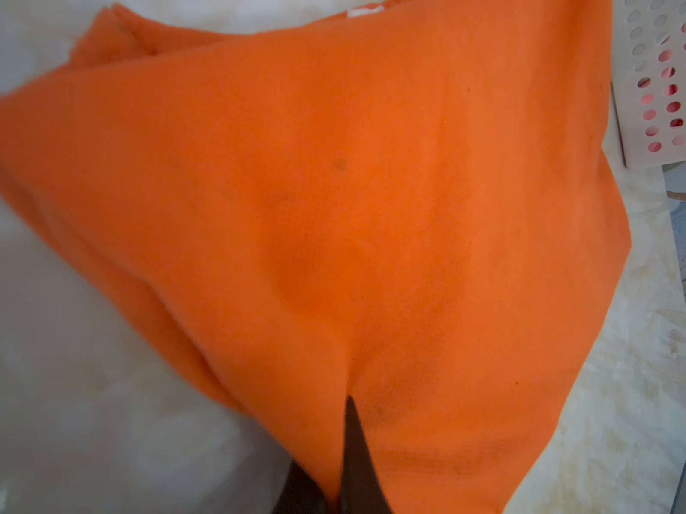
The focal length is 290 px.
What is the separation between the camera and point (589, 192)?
20.6 centimetres

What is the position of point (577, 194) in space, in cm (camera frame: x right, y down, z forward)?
(14.9, -3.7, 18.8)

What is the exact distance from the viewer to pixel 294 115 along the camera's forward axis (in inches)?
3.03

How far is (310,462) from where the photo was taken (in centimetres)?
6.7

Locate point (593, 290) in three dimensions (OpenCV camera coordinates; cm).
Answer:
(18.0, 2.2, 21.5)

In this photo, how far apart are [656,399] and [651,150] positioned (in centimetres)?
23.2

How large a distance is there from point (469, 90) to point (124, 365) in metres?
0.141

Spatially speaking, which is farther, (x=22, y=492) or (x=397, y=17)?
(x=397, y=17)

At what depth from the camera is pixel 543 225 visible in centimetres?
15.9

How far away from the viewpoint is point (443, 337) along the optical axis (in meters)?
0.107

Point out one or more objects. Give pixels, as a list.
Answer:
- white slotted basket [682, 89]

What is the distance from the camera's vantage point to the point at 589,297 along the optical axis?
21.1 cm

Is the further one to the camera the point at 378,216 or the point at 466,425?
the point at 466,425

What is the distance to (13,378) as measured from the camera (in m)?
0.059

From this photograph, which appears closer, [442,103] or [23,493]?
[23,493]

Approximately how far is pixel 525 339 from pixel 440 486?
0.078 metres

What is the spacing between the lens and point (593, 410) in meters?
0.220

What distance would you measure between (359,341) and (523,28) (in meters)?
0.155
